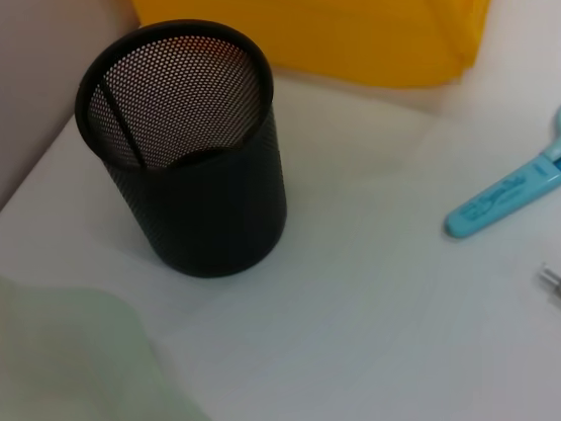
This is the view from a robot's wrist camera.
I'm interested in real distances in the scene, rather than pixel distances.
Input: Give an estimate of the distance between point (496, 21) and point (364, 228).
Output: About 18.3 cm.
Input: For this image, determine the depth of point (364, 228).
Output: About 34.1 cm.
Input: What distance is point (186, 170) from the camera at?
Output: About 24.0 cm.
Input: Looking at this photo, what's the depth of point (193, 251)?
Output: About 30.5 cm.
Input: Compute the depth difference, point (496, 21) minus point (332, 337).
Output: About 10.6 cm.
